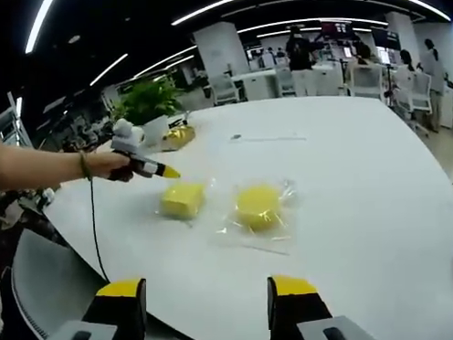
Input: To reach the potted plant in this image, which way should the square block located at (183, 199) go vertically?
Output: up
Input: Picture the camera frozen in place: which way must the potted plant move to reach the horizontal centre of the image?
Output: right
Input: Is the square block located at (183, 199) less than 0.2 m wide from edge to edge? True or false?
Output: true
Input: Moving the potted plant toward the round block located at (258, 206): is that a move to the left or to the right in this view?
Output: right
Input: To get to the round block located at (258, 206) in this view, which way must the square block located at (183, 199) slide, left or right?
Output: right
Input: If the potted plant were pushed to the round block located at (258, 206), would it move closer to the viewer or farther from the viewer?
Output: closer
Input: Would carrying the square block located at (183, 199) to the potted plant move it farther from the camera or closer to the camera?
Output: farther
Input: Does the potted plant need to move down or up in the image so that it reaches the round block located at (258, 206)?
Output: down
